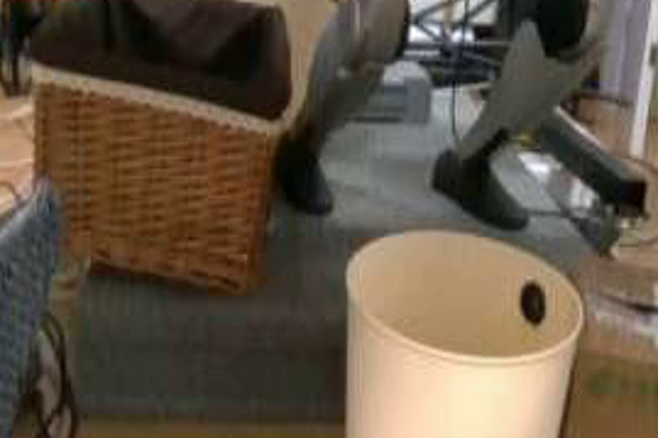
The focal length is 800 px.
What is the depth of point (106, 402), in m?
1.009
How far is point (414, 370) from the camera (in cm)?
67.0
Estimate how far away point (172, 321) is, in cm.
99.7
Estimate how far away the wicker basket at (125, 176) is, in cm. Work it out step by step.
Real size: about 29.1 cm
Opposite edges: (36, 156), (268, 210)
Size in pixels = sqrt((268 - 36)^2 + (210 - 156)^2) = 238 px
Distance = focal length * real size / size in pixels = 800 * 29.1 / 238 = 97.8 cm
